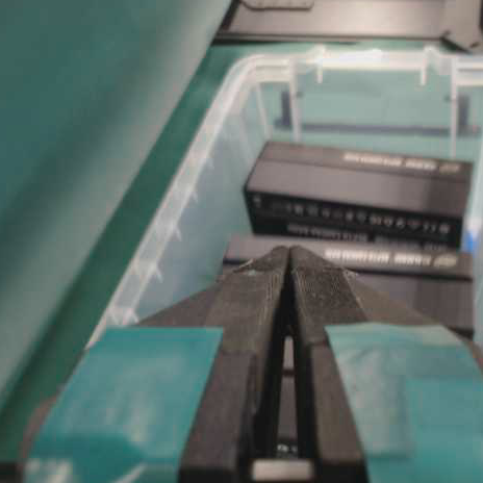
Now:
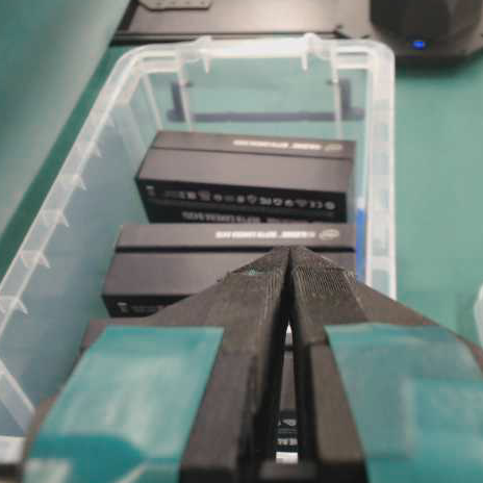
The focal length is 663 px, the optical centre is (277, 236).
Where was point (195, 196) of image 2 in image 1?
[302, 210]
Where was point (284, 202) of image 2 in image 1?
[395, 223]
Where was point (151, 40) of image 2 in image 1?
[252, 40]
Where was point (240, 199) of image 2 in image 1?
[349, 216]
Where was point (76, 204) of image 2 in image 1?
[188, 215]
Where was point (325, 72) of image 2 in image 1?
[443, 88]
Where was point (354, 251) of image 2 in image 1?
[471, 281]
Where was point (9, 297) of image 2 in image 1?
[124, 308]
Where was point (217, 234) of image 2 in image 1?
[326, 252]
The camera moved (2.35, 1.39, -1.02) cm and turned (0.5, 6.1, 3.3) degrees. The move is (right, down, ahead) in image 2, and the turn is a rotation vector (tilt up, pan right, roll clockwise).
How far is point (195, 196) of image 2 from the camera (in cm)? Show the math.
Same point in image 1: (302, 210)
Lens distortion: small
Without the rotation = (302, 210) rotated by (-0.5, -6.1, -3.3) degrees = (230, 216)
Shift in x = 230 - 195 = 35 px
Pixels from centre = 230 - 277 = -47 px
Depth = (focal length · move right - pixels from centre · move ahead) / shift = (663 · 2.35 - (-47) · (-1.02)) / 35 = (1558.05 - 47.94) / 35 = 1510.11 / 35 = 43.1 cm
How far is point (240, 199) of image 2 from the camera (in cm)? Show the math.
Same point in image 1: (349, 216)
Lens distortion: small
Without the rotation = (349, 216) rotated by (-0.5, -6.1, -3.3) degrees = (277, 220)
Shift in x = 277 - 240 = 37 px
Pixels from centre = 277 - 277 = 0 px
Depth = (focal length · move right - pixels from centre · move ahead) / shift = (663 · 2.35 - 0 · (-1.02)) / 37 = (1558.05 - 0) / 37 = 1558.05 / 37 = 42.1 cm
